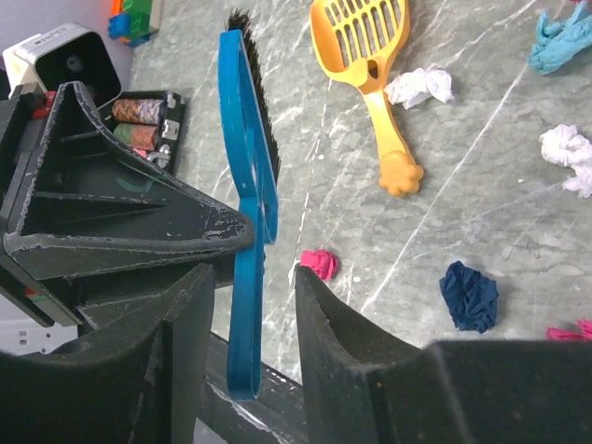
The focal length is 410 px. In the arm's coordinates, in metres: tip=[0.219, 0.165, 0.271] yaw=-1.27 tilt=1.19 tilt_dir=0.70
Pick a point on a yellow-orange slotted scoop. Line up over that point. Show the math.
Yellow-orange slotted scoop: at (358, 27)
Where the gripper would land: (252, 272)
Gap right in the image ~ -0.101 m (measured parallel to the ground, though from here the point appears right of the landing spot)
Gap up in the image ~ 0.269 m
Image right, in the arm's axes = (cos(yaw), sin(yaw)) = (cos(-1.27), sin(-1.27)) = (0.296, -0.955)
Image up, in the arm's axes = (-sin(yaw), cos(yaw)) = (0.955, 0.296)
Move = gap right * image right + gap up * image up = -0.101 * (0.296, -0.955) + 0.269 * (0.955, 0.296) = (0.227, 0.176) m
Goal = tip + move = (0.219, 0.165) + (0.227, 0.176) = (0.446, 0.341) m
Length of the move = sqrt(0.227**2 + 0.176**2) = 0.287 m
Lined up before the move (within 0.02 m)? 0.287 >= 0.02, so no
